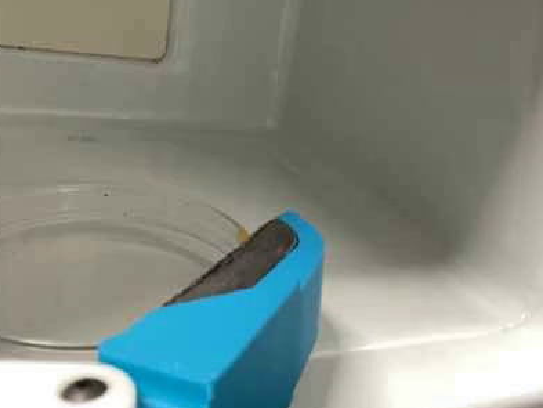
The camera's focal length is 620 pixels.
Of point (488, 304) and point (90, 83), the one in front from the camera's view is point (488, 304).
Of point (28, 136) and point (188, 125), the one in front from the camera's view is point (28, 136).
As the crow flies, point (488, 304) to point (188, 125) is 23.2 centimeters.
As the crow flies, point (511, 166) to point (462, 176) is 2.9 centimeters.
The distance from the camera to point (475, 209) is 26.4 centimeters.
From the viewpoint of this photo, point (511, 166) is 24.7 centimeters away.
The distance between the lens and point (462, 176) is 27.3 centimeters.
